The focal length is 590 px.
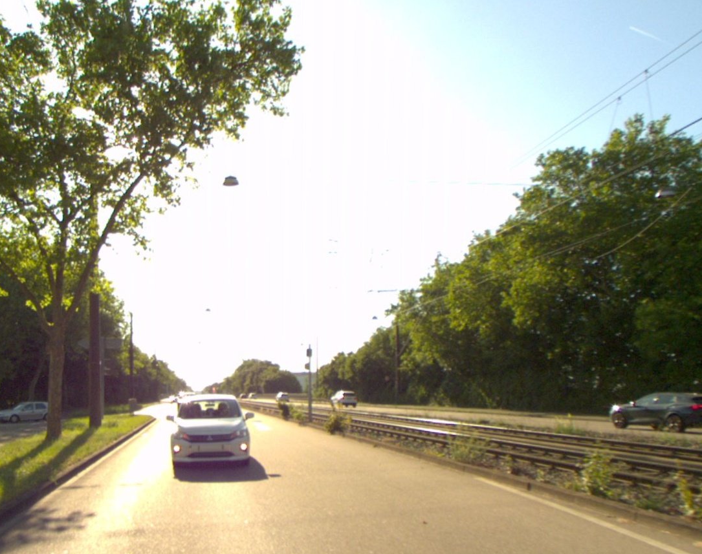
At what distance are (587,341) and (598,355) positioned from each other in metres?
1.15

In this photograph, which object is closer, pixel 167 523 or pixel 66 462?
pixel 167 523

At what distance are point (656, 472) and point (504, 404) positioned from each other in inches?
1697

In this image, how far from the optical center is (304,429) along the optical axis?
74.6 feet

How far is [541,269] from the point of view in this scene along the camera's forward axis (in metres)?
45.7

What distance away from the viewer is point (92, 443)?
15.1 m

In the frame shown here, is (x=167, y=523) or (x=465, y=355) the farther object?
(x=465, y=355)

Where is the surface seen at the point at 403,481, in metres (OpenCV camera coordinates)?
(0.85, 3.51, 10.21)

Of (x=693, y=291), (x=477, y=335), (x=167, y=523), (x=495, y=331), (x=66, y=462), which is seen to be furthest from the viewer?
(x=477, y=335)

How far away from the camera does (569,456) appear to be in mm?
14180

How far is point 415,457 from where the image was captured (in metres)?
12.8

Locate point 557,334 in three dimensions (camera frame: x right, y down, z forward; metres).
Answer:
(13.50, 4.43, 46.14)

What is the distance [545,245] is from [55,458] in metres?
35.2

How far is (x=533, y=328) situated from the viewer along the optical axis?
161 ft

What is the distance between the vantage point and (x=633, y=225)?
39792 millimetres

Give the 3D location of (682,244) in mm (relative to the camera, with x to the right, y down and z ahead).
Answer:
(16413, -1150, 37572)

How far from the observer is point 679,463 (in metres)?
13.4

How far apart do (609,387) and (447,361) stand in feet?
61.7

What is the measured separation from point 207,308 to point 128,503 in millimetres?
42217

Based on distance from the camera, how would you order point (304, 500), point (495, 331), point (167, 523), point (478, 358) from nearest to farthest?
point (167, 523)
point (304, 500)
point (495, 331)
point (478, 358)

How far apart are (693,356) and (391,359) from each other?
1871 inches

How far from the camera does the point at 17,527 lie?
627cm

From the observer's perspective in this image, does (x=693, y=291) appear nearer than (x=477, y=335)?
Yes
